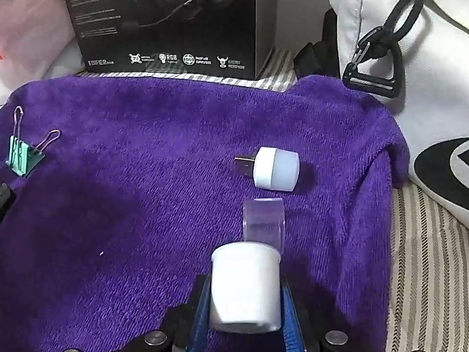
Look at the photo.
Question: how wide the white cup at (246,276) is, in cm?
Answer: 2.6 centimeters

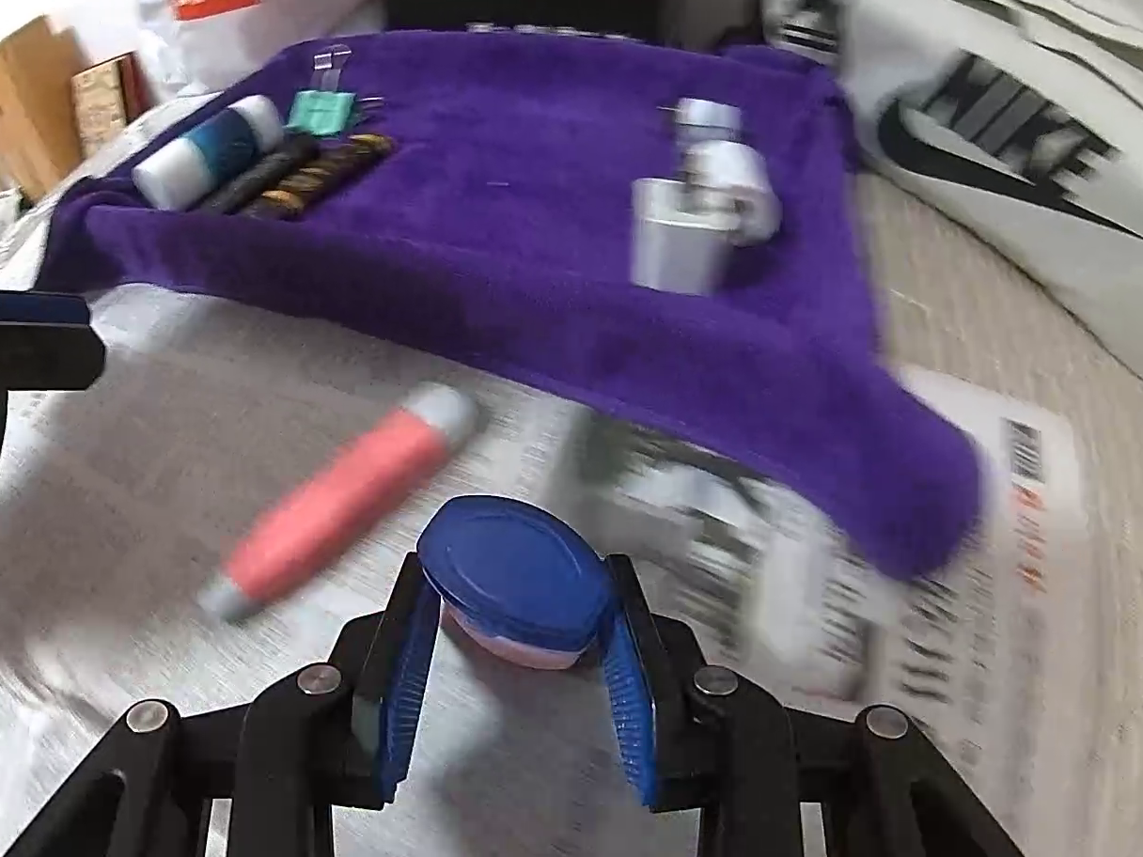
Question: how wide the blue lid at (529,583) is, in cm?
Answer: 2.5 centimeters

